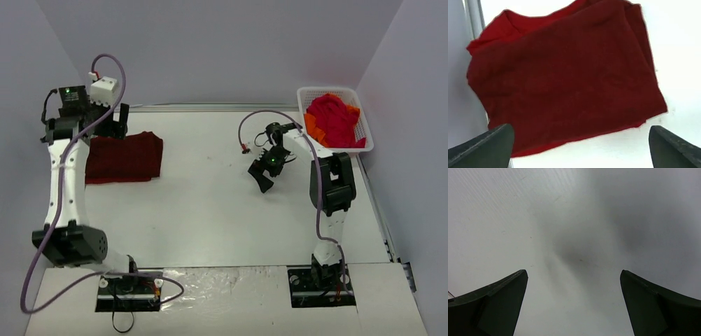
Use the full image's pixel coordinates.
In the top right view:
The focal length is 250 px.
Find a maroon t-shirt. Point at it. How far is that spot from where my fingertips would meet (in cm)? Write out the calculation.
Where the fingertips would meet: at (580, 129), depth ≈ 14.9 cm
Maroon t-shirt: at (570, 75), depth ≈ 41.6 cm
Ahead = object depth − fingertip depth = 41.6 − 14.9 = 26.7 cm
Right of the fingertips ≈ -2.7 cm
Down from the fingertips ≈ -6.0 cm
Straight-line distance = √(ahead² + right² + down²) = √(26.7² + (-2.7)² + (-6.0)²) = 27.5 cm
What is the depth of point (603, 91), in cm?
40.6
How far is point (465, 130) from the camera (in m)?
0.457
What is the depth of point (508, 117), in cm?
43.7
